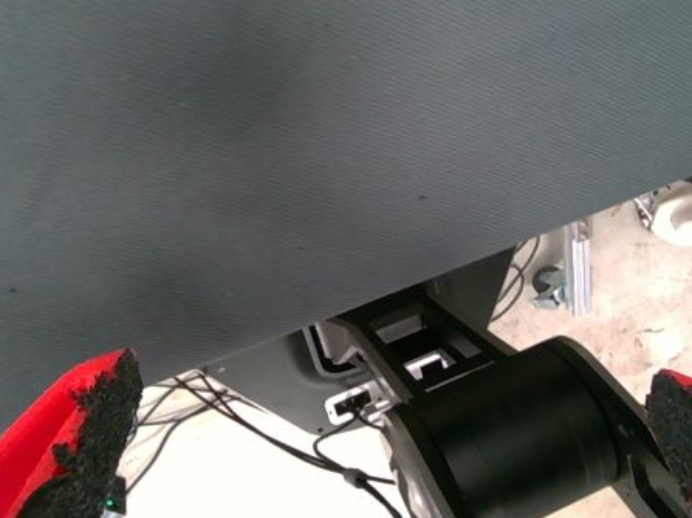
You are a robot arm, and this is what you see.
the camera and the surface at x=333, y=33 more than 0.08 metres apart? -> yes
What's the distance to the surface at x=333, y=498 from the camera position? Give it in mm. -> It's roughly 1513 millimetres from the lens.
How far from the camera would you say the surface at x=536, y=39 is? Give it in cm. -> Looks like 15 centimetres.
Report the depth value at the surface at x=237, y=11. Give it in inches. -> That's 5 inches.
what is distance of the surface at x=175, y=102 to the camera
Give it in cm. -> The camera is 13 centimetres from the surface at x=175, y=102.
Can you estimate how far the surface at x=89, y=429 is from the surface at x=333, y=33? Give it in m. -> The distance is about 0.10 metres.
